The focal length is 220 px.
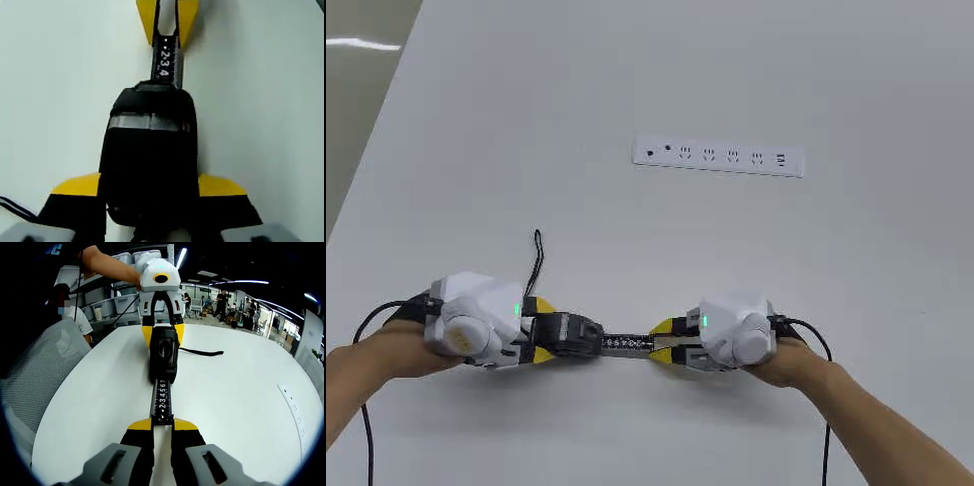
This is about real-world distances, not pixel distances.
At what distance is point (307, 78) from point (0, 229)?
0.351m

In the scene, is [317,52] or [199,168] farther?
[317,52]

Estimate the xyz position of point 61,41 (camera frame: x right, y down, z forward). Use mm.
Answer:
(-118, -89, 227)

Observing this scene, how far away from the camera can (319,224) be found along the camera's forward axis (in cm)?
15.2

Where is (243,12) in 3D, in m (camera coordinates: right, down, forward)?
(0.112, -0.140, 0.256)

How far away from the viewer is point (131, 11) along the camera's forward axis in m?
0.249

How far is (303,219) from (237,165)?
0.282ft

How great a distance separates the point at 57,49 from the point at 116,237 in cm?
20.1

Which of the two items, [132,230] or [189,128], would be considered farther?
[132,230]

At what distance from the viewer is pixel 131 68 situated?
213 mm

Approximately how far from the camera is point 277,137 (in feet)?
0.614

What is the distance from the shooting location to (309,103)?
0.202 meters

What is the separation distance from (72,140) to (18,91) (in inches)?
3.49

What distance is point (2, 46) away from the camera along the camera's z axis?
223 mm

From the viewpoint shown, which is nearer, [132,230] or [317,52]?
[132,230]

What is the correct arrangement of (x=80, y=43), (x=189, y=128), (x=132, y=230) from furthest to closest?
(x=80, y=43) → (x=132, y=230) → (x=189, y=128)

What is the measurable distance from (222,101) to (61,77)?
0.162 metres

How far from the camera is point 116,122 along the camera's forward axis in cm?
9.9

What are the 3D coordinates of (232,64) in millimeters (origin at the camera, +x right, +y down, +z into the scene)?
(74, -57, 219)

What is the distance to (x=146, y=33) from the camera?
20.2 centimetres

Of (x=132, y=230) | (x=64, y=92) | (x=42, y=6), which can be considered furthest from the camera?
(x=42, y=6)

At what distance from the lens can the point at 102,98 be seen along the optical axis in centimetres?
19.9

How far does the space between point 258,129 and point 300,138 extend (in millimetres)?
48
